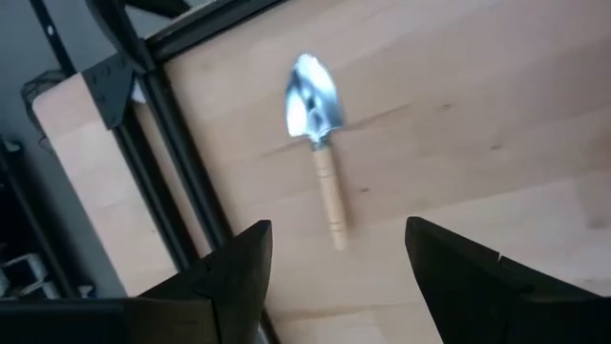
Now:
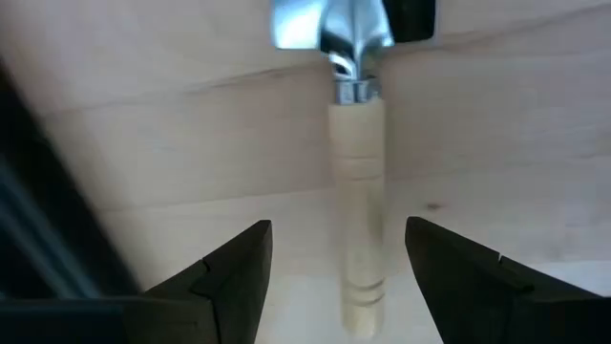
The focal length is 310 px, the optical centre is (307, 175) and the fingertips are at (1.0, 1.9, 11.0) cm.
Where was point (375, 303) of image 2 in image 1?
[342, 231]
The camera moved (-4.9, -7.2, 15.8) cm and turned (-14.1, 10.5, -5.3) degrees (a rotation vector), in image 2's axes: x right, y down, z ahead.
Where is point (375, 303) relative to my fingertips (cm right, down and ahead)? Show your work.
Same point in image 1: (342, 231)
Lens distortion: small
Corrected for the turn = (342, 231) rotated by (14.1, -10.5, 5.3) degrees = (283, 154)
Parallax in y = 154 − 303 = -149 px
Pixels from centre = 154 − 175 = -21 px
Depth = (focal length × move down − pixels from centre × move ahead) ÷ parallax = (310 × (-7.2) − (-21) × 15.8) ÷ (-149) = (-2232 − (-331.8)) ÷ (-149) = -1900.2 ÷ (-149) = 12.8 cm
Right of the camera = (x − centre x) × depth ÷ focal length = (375 − 307) × 12.8 ÷ 310 = 2.8 cm
Down from the camera = (y − centre y) × depth ÷ focal length = (303 − 175) × 12.8 ÷ 310 = 5.3 cm
Offset = (right, down, depth) − fingertips = (2.8, 5.3, 12.8) − (1.0, 1.9, 11.0) = (1.8, 3.4, 1.8) cm
Between the fingers? no
